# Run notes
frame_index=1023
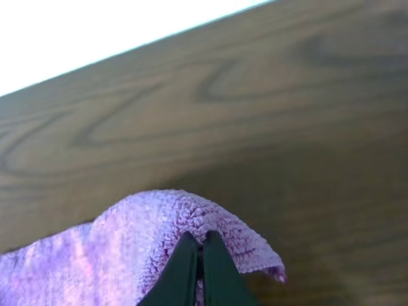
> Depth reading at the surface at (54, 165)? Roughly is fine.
0.28 m
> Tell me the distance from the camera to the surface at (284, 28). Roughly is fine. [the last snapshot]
0.26 m
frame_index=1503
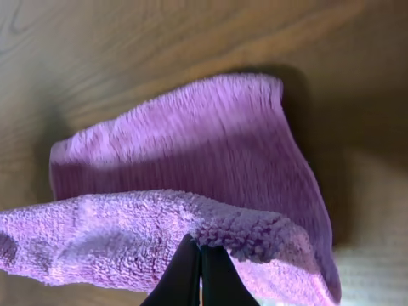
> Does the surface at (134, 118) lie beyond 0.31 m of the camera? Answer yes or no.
No
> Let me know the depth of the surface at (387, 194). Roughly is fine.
0.14 m
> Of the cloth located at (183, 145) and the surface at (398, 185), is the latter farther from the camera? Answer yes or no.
No
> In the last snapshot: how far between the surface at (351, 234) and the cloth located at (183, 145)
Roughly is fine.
0.13 m
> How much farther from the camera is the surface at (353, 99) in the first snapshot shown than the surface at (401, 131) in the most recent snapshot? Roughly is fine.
0.07 m
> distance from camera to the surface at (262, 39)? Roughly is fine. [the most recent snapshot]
0.18 m
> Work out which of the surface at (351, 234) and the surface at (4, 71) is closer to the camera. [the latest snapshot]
The surface at (351, 234)
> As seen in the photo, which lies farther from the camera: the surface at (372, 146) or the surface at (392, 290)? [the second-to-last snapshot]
The surface at (372, 146)
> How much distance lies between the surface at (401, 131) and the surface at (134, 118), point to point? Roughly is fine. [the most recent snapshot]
0.20 m
